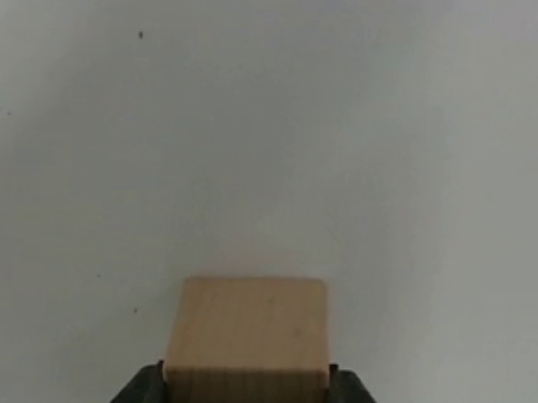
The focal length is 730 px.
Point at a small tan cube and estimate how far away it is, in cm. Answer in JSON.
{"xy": [248, 348], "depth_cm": 13.3}
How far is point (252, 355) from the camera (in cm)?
13.2
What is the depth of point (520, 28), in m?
0.122
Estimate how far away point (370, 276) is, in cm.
15.1
